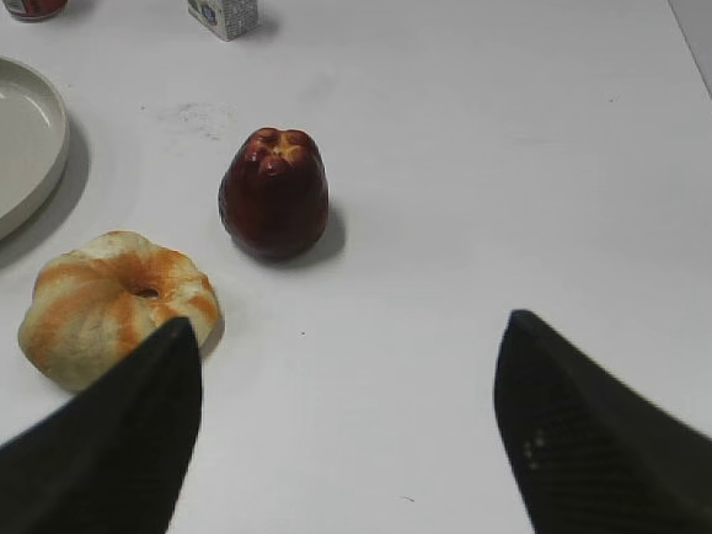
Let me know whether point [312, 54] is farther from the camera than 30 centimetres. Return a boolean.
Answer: true
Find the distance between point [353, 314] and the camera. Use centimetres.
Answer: About 37.2 centimetres.
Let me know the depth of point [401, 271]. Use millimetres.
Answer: Somewhere near 390 millimetres.
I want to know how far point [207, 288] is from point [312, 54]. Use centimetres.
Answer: Roughly 25.1 centimetres.
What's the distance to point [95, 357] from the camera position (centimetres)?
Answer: The depth is 31.5 centimetres.
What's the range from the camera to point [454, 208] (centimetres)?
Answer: It's roughly 42.0 centimetres from the lens.
